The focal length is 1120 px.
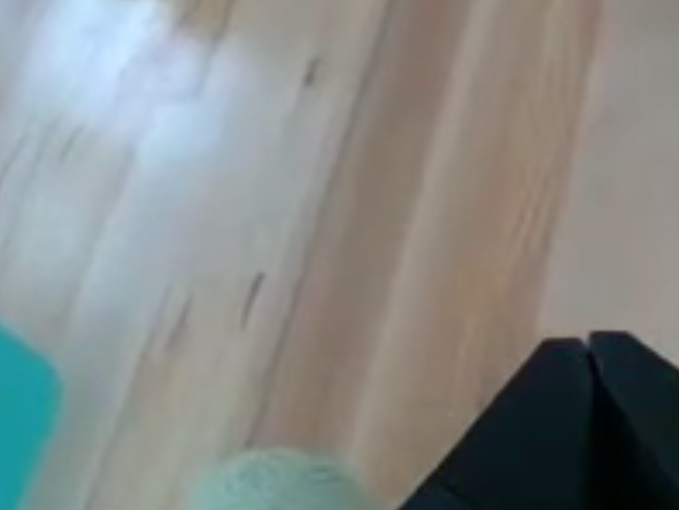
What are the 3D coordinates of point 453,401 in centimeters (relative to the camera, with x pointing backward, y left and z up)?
(-25.0, -2.6, -3.2)

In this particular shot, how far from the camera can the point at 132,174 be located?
38.5 cm

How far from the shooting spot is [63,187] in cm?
40.8

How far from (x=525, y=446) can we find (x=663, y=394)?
0.016m

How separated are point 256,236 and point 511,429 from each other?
0.246 metres

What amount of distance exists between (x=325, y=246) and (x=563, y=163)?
0.073 m

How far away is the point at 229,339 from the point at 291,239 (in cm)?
3.2

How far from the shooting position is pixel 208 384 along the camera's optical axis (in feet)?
1.003

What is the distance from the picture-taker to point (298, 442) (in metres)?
0.275

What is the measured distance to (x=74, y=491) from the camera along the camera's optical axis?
319 mm

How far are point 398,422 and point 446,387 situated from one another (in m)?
0.014

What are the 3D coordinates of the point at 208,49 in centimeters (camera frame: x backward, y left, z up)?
(-39.6, 4.5, 7.2)

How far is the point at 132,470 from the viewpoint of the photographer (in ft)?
1.011

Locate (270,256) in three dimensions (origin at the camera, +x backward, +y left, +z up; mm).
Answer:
(-317, 18, 0)

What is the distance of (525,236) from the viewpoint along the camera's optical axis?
0.260 meters

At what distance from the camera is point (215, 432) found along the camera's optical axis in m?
0.294

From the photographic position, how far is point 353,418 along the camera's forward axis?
0.876 feet
